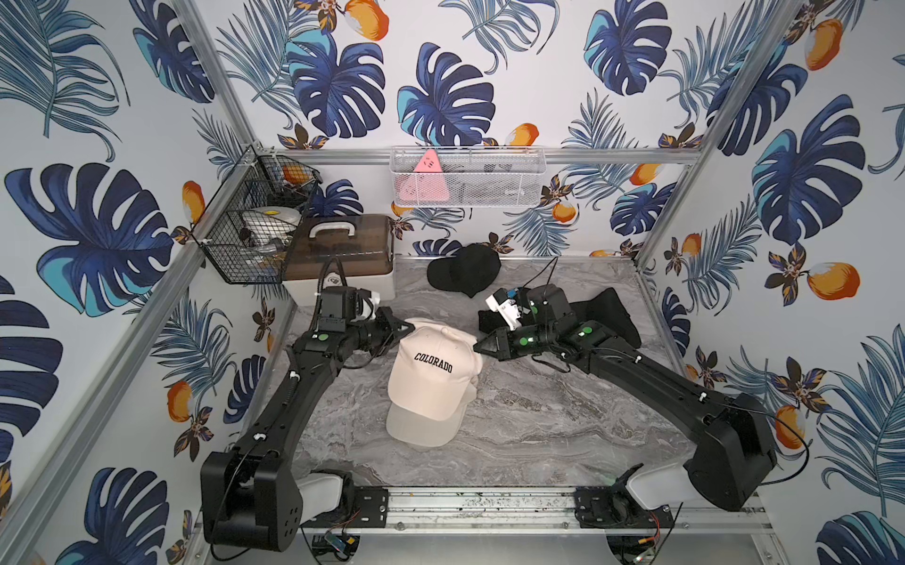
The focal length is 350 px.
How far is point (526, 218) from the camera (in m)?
1.143
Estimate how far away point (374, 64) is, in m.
0.787
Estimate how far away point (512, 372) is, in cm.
96.7
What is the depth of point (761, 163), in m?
0.776
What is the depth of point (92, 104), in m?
0.533
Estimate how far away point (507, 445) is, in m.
0.849
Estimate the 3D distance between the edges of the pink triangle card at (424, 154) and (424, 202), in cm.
11.9
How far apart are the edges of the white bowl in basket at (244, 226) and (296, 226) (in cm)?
12.3
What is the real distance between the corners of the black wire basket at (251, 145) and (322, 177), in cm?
19.5
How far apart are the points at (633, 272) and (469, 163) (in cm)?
70.4
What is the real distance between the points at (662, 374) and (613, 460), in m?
0.427
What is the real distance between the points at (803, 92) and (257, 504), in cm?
115.1
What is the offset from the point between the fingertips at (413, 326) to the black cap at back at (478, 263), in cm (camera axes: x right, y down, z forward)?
17.6, -18.3, 38.3
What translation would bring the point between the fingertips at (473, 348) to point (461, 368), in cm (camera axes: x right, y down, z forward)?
-2.8, 4.0, -1.5
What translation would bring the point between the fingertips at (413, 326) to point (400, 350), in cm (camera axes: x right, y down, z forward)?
-2.4, 5.0, -2.6
